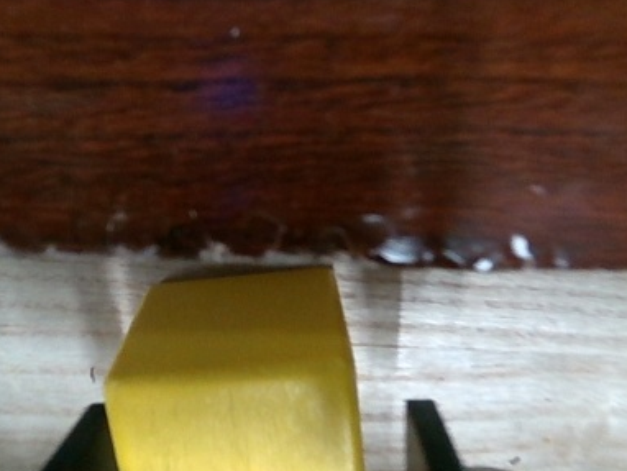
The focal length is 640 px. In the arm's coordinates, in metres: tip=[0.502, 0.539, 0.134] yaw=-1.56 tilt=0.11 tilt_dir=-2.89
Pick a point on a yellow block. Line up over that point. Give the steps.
Yellow block: pixel (240, 416)
Spot straight below the gripper: (262, 424)
Gap right in the picture ≈ -0.003 m
Gap up in the picture ≈ 0.029 m
Picture right, in the arm's axes = (cos(yaw), sin(yaw)) = (cos(-1.56), sin(-1.56)) = (0.011, -1.000)
Picture up, in the arm's axes = (-sin(yaw), cos(yaw)) = (1.000, 0.011)
Move = gap right * picture right + gap up * picture up = -0.003 * (0.011, -1.000) + 0.029 * (1.000, 0.011) = (0.029, 0.003) m
Target = tip + move = (0.502, 0.539) + (0.029, 0.003) = (0.531, 0.542) m
Distance to move = sqrt(0.029^2 + 0.003^2) = 0.029 m
Lined up to begin with (within 0.02 m)? 0.029 >= 0.02, so no
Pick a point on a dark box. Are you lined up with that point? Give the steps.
Dark box: pixel (302, 27)
Spot straight below the gripper: (262, 424)
Gap right in the picture ≈ 0.008 m
Gap up in the picture ≈ 0.097 m
Picture right, in the arm's axes = (cos(yaw), sin(yaw)) = (cos(-1.56), sin(-1.56)) = (0.011, -1.000)
Picture up, in the arm's axes = (-sin(yaw), cos(yaw)) = (1.000, 0.011)
Move = gap right * picture right + gap up * picture up = 0.008 * (0.011, -1.000) + 0.097 * (1.000, 0.011) = (0.097, -0.007) m
Target = tip + move = (0.502, 0.539) + (0.097, -0.007) = (0.599, 0.532) m
Distance to move = sqrt(0.097^2 + (-0.007)^2) = 0.097 m
Lined up (within 0.02 m)? 0.097 >= 0.02, so no
